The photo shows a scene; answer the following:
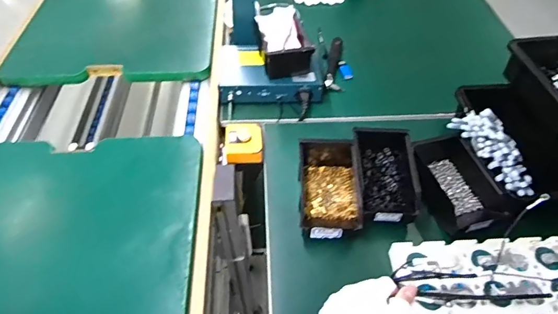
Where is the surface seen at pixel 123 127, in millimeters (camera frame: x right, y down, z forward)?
(-646, -121, 1647)

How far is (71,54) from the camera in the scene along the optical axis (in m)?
1.07

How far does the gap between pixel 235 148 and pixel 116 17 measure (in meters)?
0.73

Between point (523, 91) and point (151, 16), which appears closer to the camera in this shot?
point (523, 91)

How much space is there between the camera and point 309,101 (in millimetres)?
879

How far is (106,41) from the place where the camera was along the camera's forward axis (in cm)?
115.2

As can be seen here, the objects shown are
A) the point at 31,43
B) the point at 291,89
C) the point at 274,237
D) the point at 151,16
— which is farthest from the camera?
the point at 151,16

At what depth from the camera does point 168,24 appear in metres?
1.26

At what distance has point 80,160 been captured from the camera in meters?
0.76

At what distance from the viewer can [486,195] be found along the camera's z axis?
2.513 ft

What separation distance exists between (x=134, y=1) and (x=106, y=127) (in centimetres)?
42.2

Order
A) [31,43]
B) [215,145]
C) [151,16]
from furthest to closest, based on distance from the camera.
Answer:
[151,16] > [31,43] > [215,145]

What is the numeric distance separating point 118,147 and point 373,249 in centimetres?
51.2

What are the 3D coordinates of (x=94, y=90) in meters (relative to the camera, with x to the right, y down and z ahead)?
(-0.656, -0.235, 1.407)

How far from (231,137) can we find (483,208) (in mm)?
486

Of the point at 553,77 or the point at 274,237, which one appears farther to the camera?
the point at 553,77

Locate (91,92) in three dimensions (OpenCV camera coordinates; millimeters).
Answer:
(-663, -228, 1402)

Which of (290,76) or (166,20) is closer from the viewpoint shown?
(290,76)

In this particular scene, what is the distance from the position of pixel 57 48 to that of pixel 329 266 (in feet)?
3.04

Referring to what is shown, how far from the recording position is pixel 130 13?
49.22 inches

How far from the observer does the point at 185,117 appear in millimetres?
866

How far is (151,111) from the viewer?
151.9 cm

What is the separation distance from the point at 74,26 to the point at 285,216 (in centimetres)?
87.8
